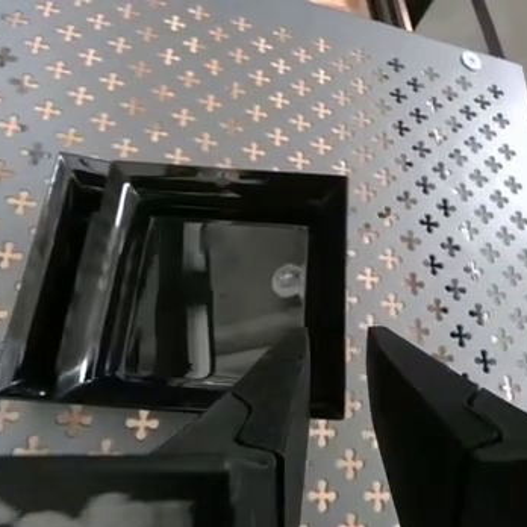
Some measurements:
Operator: Give me the side offset to the glossy black square dish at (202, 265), measured from the fingertips.
A: 4 centimeters to the left
B: 4 centimeters to the right
Robot: A: 4 centimeters to the left
Operator: With 1.7 centimeters more along my pointing direction, would I still be short of the glossy black square dish?
A: Yes
B: No
Robot: A: Yes
